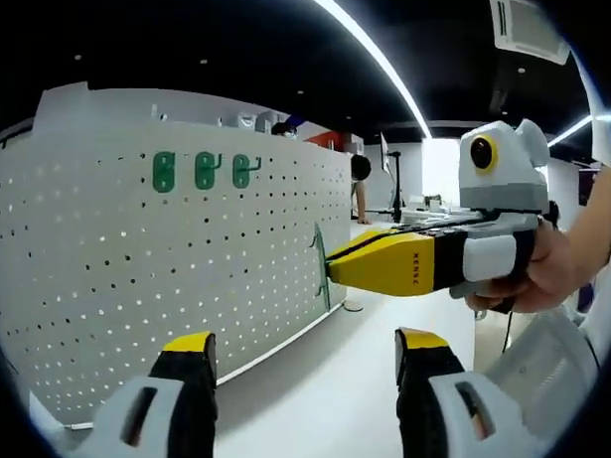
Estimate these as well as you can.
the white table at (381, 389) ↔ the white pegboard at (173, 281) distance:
0.333 meters
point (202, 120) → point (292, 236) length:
2.855 meters
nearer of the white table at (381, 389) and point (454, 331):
the white table at (381, 389)
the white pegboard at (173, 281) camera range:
0.202 meters
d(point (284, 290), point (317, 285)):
0.096 meters
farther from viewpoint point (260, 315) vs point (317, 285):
point (317, 285)
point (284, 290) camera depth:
0.349 meters
